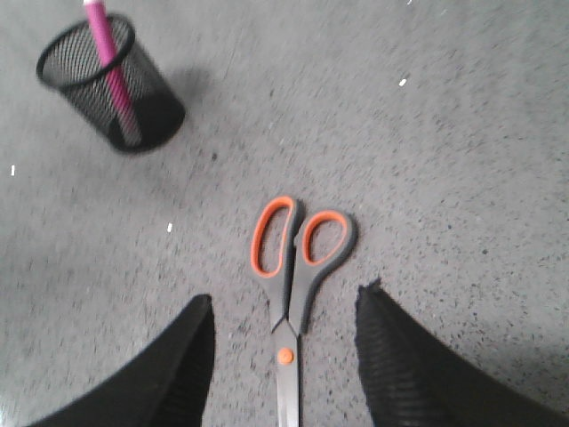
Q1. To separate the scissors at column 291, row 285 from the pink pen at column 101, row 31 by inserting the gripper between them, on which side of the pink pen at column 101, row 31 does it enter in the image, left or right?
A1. right

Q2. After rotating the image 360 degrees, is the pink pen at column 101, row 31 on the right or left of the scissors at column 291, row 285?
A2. left

